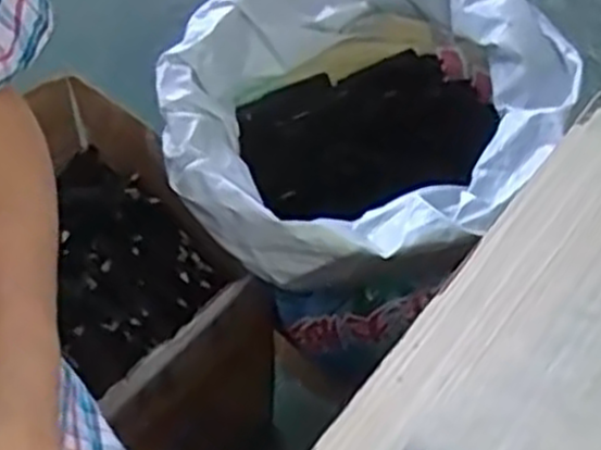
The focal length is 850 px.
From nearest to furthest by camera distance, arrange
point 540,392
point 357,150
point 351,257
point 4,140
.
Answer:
point 4,140 → point 540,392 → point 351,257 → point 357,150

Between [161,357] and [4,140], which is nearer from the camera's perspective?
[4,140]

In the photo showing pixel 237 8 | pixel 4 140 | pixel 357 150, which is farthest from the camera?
pixel 357 150

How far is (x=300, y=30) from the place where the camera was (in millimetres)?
826

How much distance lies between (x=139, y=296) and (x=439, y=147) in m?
0.360

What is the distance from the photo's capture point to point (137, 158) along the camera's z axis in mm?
912

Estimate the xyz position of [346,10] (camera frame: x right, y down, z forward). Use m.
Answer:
(0.045, -0.212, 0.848)

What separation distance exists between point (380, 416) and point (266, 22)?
51.4 centimetres

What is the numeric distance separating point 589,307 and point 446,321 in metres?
0.076

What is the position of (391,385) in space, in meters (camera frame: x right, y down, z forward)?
(0.044, 0.078, 0.412)

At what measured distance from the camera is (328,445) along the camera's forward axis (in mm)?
393

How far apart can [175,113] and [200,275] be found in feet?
0.685

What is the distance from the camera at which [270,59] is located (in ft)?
2.747

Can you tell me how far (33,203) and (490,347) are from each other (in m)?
0.230

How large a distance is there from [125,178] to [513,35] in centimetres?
42.9

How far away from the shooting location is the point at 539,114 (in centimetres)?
66.4

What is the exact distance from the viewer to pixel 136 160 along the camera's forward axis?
0.912 meters

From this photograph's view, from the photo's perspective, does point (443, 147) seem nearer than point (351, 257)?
No

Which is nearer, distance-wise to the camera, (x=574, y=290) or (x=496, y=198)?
(x=574, y=290)

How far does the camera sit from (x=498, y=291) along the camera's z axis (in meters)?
0.446

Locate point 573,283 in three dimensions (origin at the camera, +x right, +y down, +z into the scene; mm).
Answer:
(144, 31, 448)

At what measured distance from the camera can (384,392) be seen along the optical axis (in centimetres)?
40.9

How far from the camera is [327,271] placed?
646 millimetres
